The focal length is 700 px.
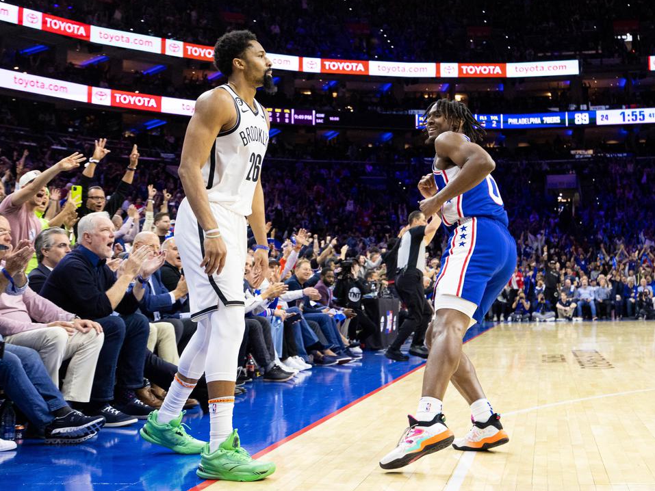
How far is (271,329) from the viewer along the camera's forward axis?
703 centimetres

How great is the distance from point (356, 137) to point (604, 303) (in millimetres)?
17414

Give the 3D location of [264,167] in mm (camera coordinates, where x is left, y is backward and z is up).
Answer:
(2728, -30179, 3368)

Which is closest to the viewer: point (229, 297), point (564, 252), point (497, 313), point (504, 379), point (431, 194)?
point (229, 297)

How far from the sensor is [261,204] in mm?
3711

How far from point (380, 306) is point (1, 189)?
20.4 feet

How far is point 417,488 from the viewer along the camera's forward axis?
9.61 feet

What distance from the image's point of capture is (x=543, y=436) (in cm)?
402

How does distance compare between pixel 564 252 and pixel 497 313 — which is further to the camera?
pixel 564 252

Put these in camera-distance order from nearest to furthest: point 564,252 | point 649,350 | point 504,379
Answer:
1. point 504,379
2. point 649,350
3. point 564,252

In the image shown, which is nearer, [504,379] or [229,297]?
[229,297]

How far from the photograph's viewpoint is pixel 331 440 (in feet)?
13.2

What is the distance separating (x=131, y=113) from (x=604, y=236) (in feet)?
65.4

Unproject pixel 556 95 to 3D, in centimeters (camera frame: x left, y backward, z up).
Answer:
(-1129, -3413, 740)

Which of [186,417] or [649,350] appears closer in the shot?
[186,417]

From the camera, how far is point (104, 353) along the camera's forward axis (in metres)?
4.55

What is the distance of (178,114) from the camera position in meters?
27.4

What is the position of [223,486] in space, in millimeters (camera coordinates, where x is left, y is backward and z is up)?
(448, -3013, -1040)

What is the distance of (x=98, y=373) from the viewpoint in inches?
178

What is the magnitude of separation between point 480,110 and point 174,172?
45.7 feet

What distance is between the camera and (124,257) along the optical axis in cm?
631

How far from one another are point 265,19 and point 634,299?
815 inches

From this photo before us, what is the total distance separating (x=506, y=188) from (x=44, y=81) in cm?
1912
